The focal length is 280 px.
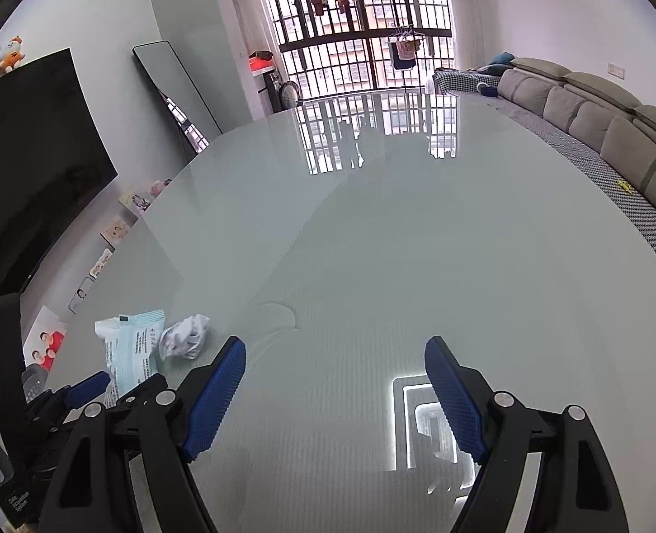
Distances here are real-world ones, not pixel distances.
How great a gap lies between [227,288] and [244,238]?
0.08 meters

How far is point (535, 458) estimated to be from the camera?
0.10m

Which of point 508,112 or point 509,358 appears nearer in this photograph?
point 509,358

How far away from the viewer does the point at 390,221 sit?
11.34 inches

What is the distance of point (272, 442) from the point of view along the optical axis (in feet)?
0.50

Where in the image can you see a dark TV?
(31,157)

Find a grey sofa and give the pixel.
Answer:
(605, 121)

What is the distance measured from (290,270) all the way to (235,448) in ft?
0.54

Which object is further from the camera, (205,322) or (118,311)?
(118,311)

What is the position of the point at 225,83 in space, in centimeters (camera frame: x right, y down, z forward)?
(-78.5, -139.3, 167.0)

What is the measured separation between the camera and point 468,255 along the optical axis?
0.764 feet

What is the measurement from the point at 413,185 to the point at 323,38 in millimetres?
3696

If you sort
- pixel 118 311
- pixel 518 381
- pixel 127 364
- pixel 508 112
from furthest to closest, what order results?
pixel 508 112
pixel 118 311
pixel 127 364
pixel 518 381

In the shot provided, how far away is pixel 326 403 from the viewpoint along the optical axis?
166 millimetres

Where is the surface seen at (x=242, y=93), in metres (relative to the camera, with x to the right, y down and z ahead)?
(-0.665, -1.333, 1.763)

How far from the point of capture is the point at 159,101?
1.46 m

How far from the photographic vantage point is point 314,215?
322mm

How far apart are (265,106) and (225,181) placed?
2407 millimetres

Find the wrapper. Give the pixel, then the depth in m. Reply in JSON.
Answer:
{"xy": [130, 347], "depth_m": 0.185}

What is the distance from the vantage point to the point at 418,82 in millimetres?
2961
